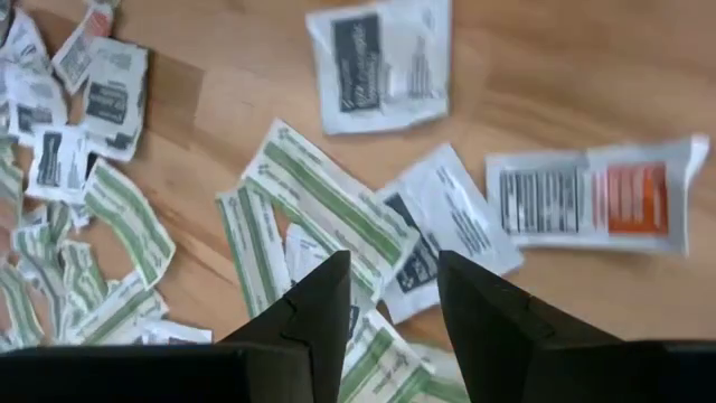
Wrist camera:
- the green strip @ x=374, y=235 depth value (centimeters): 15.0
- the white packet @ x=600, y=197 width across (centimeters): 3.2
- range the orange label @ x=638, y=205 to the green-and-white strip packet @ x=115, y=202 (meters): 0.260
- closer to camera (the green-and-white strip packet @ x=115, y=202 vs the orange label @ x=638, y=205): orange label
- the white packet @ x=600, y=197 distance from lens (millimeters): 116
